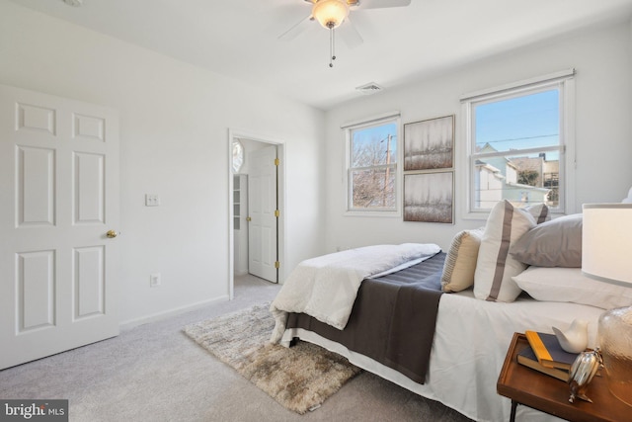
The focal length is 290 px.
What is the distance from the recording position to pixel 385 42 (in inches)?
108

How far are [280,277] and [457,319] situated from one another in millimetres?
3061

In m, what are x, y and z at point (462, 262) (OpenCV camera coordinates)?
(0.83, 0.29, 1.66)

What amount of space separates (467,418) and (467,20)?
286cm

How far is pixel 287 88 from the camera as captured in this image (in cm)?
386

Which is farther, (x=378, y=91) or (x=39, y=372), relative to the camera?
(x=378, y=91)

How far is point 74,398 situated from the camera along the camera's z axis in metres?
1.74

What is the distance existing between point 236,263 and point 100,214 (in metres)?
2.74

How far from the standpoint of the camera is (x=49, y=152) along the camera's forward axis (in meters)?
2.25

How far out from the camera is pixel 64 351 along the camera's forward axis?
229cm

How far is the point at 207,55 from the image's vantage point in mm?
3010

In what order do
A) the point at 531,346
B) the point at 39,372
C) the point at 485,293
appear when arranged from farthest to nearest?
the point at 39,372 → the point at 485,293 → the point at 531,346

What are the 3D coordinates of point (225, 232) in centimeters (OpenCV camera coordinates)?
(-110, 26, 354)

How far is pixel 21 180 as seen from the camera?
84.4 inches

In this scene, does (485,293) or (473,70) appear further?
(473,70)

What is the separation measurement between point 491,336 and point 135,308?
9.69 ft

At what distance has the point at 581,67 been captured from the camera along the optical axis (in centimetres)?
265

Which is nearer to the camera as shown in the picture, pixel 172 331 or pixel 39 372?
pixel 39 372

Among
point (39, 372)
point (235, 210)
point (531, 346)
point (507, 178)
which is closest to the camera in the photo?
point (531, 346)

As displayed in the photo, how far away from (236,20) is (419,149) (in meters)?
2.45

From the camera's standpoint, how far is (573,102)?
2691mm

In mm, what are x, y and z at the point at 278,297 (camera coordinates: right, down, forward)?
(-287, 673, 2262)

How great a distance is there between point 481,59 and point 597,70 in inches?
38.2
